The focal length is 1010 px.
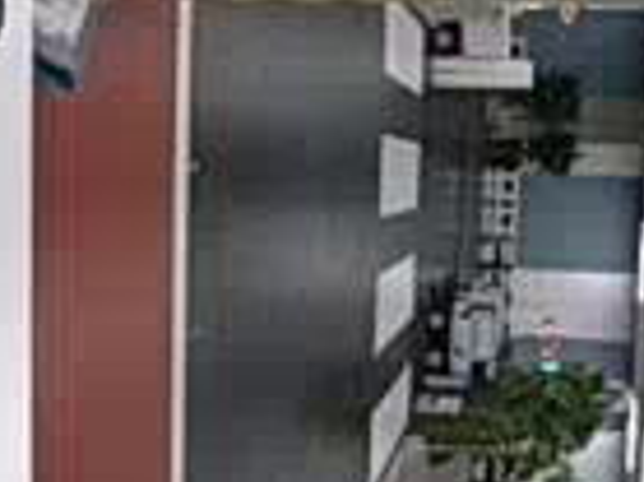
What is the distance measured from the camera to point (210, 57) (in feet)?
10.917

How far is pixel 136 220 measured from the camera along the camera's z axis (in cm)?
281.5

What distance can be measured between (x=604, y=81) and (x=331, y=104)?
6.538 m

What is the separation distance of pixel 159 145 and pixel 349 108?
2.715 metres

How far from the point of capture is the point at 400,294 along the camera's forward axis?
7.623 metres

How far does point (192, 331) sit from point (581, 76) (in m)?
8.442

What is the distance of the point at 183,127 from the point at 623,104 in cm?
854.2

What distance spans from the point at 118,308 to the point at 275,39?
1.696m

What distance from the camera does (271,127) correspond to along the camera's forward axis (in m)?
4.032

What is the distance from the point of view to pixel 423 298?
911.8cm

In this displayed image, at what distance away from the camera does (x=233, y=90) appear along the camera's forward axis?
3587 mm

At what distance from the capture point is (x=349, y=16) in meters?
5.452

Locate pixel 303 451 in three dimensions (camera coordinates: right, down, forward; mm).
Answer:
(-81, 1022, 4841)

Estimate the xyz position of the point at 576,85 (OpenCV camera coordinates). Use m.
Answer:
(2.791, -1.689, 10.837)

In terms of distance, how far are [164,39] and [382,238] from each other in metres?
3.954

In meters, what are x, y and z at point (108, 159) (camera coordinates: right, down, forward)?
(-0.537, -0.205, 2.621)

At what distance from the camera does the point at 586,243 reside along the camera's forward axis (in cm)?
1091.1

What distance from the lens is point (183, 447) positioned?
10.597ft
